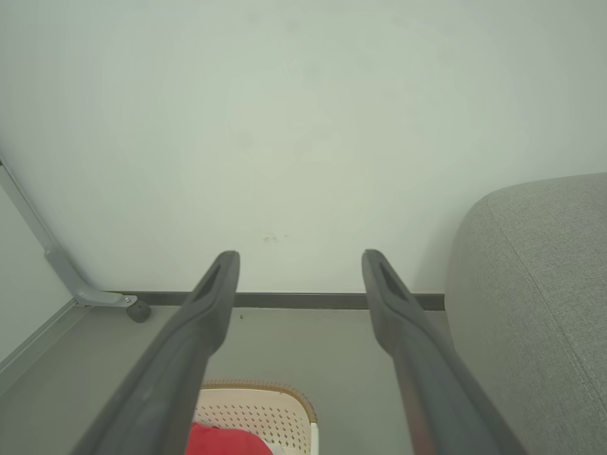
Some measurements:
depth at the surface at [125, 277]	88.3 centimeters.
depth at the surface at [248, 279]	77.4 centimeters.
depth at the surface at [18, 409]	67.5 centimeters.
